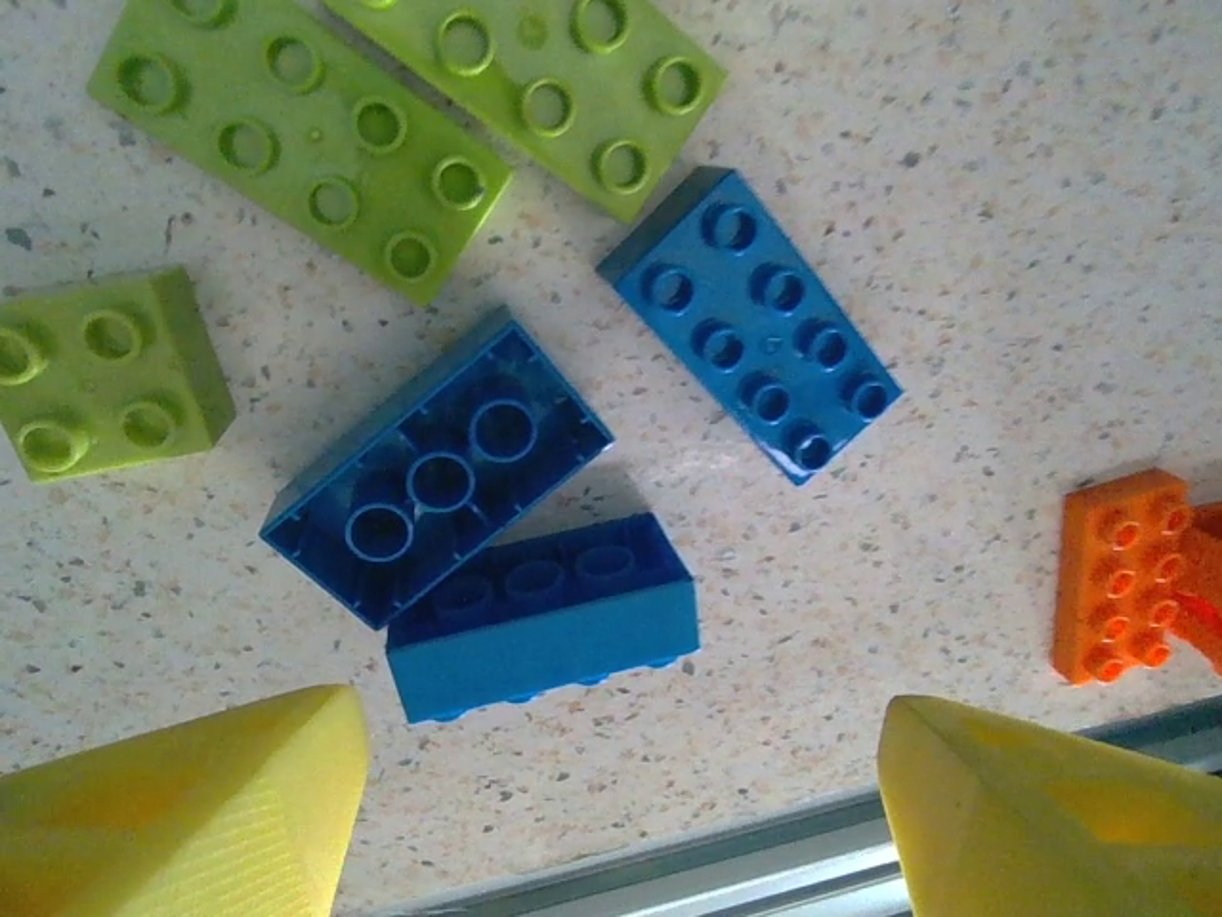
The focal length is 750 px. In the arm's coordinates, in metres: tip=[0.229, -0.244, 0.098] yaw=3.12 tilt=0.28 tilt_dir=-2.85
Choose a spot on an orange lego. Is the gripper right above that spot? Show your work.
Orange lego: at (1121, 526)
Going straight down, the gripper lands at: (541, 514)
Gap right in the picture ≈ 0.163 m
Gap up in the picture ≈ -0.029 m
Picture right, in the arm's axes = (cos(yaw), sin(yaw)) = (cos(3.12), sin(3.12)) = (-1.000, 0.022)
Picture up, in the arm's axes = (-sin(yaw), cos(yaw)) = (-0.022, -1.000)
Move = gap right × picture right + gap up × picture up = 0.163 × (-1.000, 0.022) + (-0.029) × (-0.022, -1.000) = (-0.162, 0.033) m
New position = tip + move = (0.229, -0.244) + (-0.162, 0.033) = (0.067, -0.211) m
Distance to move = √((-0.162)² + 0.033²) = 0.165 m
Lined up (within 0.02 m)? 0.165 ≥ 0.02, so no
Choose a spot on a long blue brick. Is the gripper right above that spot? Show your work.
Long blue brick: at (579, 606)
Going straight down, the gripper lands at: (541, 514)
Gap right in the picture ≈ 0.005 m
Gap up in the picture ≈ -0.019 m
Picture right, in the arm's axes = (cos(yaw), sin(yaw)) = (cos(3.12), sin(3.12)) = (-1.000, 0.022)
Picture up, in the arm's axes = (-sin(yaw), cos(yaw)) = (-0.022, -1.000)
Move = gap right × picture right + gap up × picture up = 0.005 × (-1.000, 0.022) + (-0.019) × (-0.022, -1.000) = (-0.005, 0.019) m
New position = tip + move = (0.229, -0.244) + (-0.005, 0.019) = (0.224, -0.225) m
Distance to move = √((-0.005)² + 0.019²) = 0.01965 m
Lined up (within 0.02 m)? 0.01965 < 0.02, so yes
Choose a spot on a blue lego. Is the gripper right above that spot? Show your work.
Blue lego: at (711, 272)
Going straight down, the gripper lands at: (541, 514)
Gap right in the picture ≈ 0.036 m
Gap up in the picture ≈ 0.045 m
Picture right, in the arm's axes = (cos(yaw), sin(yaw)) = (cos(3.12), sin(3.12)) = (-1.000, 0.022)
Picture up, in the arm's axes = (-sin(yaw), cos(yaw)) = (-0.022, -1.000)
Move = gap right × picture right + gap up × picture up = 0.036 × (-1.000, 0.022) + 0.045 × (-0.022, -1.000) = (-0.037, -0.044) m
New position = tip + move = (0.229, -0.244) + (-0.037, -0.044) = (0.192, -0.288) m
Distance to move = √((-0.037)² + (-0.044)²) = 0.057 m
Lined up (within 0.02 m)? 0.057 ≥ 0.02, so no
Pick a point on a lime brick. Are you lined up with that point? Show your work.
Lime brick: at (111, 383)
Going straight down, the gripper lands at: (541, 514)
Gap right in the picture ≈ -0.073 m
Gap up in the picture ≈ 0.031 m
Picture right, in the arm's axes = (cos(yaw), sin(yaw)) = (cos(3.12), sin(3.12)) = (-1.000, 0.022)
Picture up, in the arm's axes = (-sin(yaw), cos(yaw)) = (-0.022, -1.000)
Move = gap right × picture right + gap up × picture up = -0.073 × (-1.000, 0.022) + 0.031 × (-0.022, -1.000) = (0.072, -0.033) m
New position = tip + move = (0.229, -0.244) + (0.072, -0.033) = (0.301, -0.277) m
Distance to move = √(0.072² + (-0.033)²) = 0.079 m
Lined up (within 0.02 m)? 0.079 ≥ 0.02, so no
